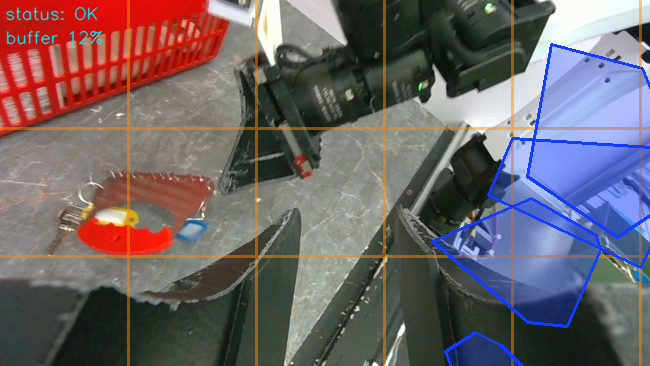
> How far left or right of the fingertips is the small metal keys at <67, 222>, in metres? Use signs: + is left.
0.278
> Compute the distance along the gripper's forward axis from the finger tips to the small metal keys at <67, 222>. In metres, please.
0.103
